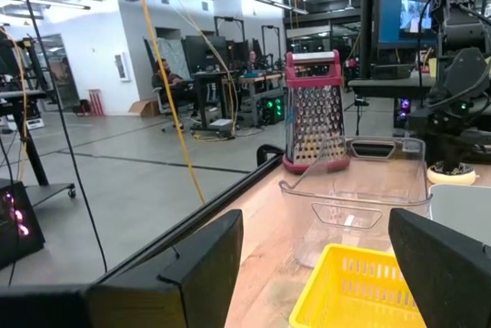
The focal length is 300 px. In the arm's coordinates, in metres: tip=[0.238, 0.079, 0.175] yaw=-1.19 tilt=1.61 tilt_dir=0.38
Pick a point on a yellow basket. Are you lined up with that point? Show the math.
Yellow basket: pixel (356, 295)
Going straight down, the gripper lands: below the picture
Gap right in the picture ≈ 0.053 m
Gap up in the picture ≈ 0.161 m
Picture right, in the arm's axes = (cos(yaw), sin(yaw)) = (cos(-1.19), sin(-1.19)) = (0.372, -0.928)
Picture up, in the arm's axes = (-sin(yaw), cos(yaw)) = (0.928, 0.372)
Move = gap right × picture right + gap up × picture up = 0.053 × (0.372, -0.928) + 0.161 × (0.928, 0.372) = (0.169, 0.011) m
Target = tip + move = (0.238, 0.079) + (0.169, 0.011) = (0.407, 0.090) m
Length of the move = √(0.169² + 0.011²) = 0.169 m
Lined up (within 0.02 m)? 0.169 ≥ 0.02, so no
